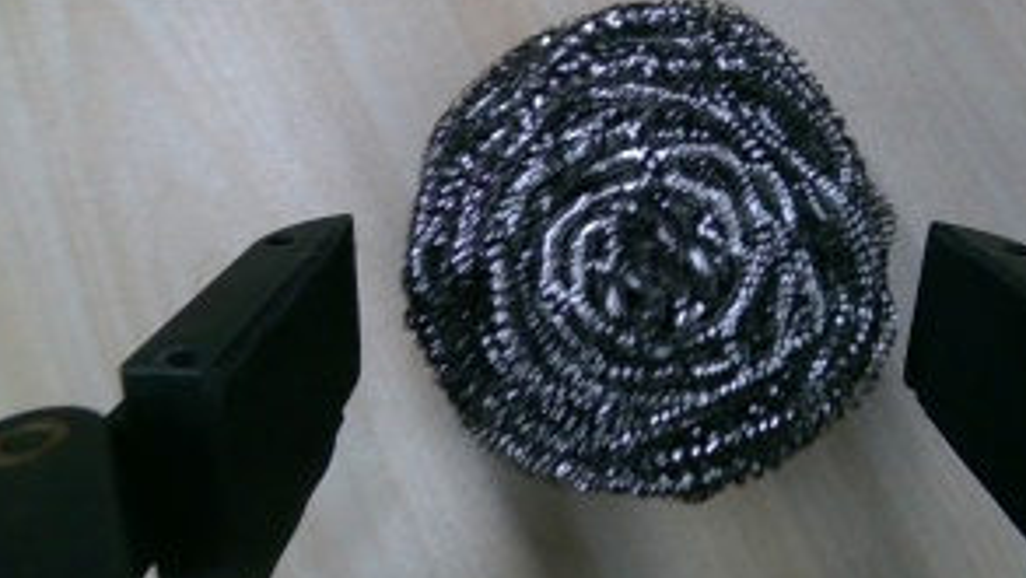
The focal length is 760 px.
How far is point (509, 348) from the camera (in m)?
0.087
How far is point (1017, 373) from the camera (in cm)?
7.7
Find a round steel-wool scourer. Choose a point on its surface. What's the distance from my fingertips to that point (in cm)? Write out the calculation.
Where the fingertips would meet: at (618, 261), depth ~ 11.2 cm
Round steel-wool scourer: at (649, 317), depth ~ 8.4 cm
Forward = object depth - fingertip depth = 8.4 - 11.2 = -2.8 cm
Right of the fingertips ~ 0.1 cm
Down from the fingertips ~ 0.4 cm
Total distance = sqrt(forward**2 + right**2 + down**2) = sqrt((-2.8)**2 + 0.1**2 + 0.4**2) = 2.8 cm
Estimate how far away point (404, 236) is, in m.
0.123
